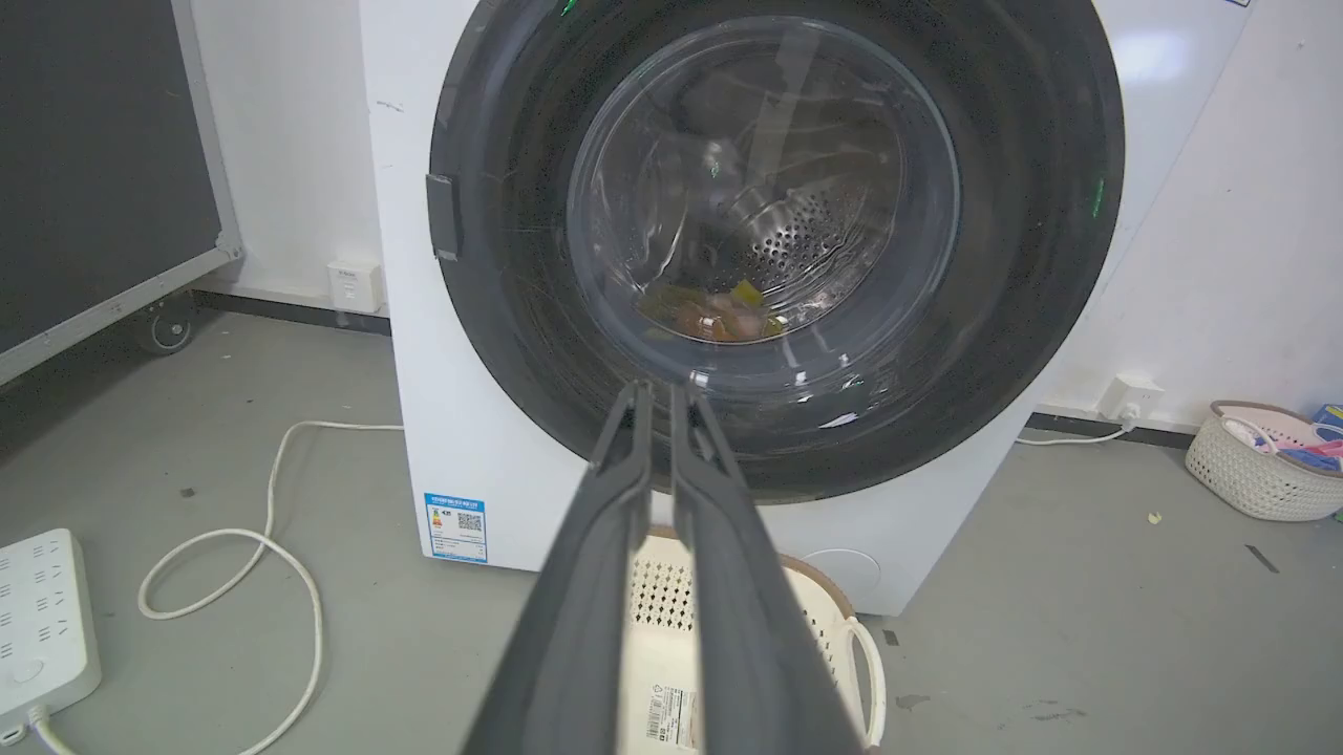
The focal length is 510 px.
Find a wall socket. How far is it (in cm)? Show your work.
Location: (1130, 389)
Edges: (1108, 388), (1152, 412)
Size in the image = sqrt((1152 - 1108)^2 + (412 - 388)^2) = 50 px
True size ≈ 11.1 cm
Depth = focal length * true size / size in the image = 510 * 11.1 / 50 = 113.2 cm
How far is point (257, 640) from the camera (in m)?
0.549
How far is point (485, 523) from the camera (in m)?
0.596
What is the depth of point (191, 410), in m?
0.844
